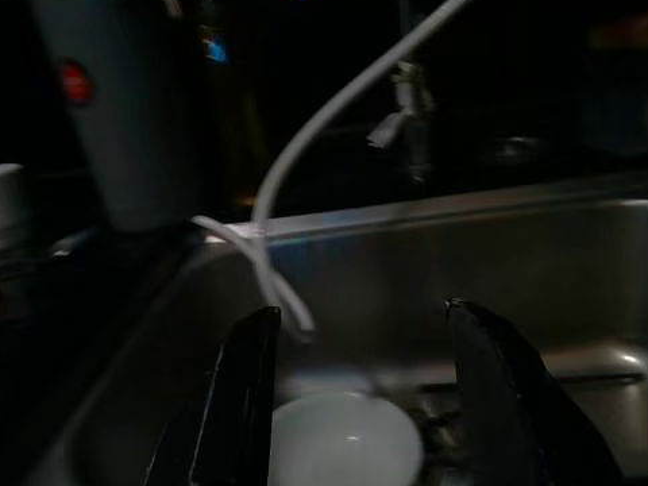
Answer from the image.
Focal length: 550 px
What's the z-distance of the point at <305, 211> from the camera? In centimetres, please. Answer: Close to 57.6 centimetres.
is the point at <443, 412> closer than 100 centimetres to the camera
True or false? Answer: true
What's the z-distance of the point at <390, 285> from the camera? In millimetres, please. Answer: Depth: 567 millimetres.
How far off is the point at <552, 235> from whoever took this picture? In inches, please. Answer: About 21.1 inches from the camera.
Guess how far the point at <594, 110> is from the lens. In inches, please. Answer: The depth is 21.9 inches.
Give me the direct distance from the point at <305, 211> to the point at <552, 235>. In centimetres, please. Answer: My estimate is 25.2 centimetres.
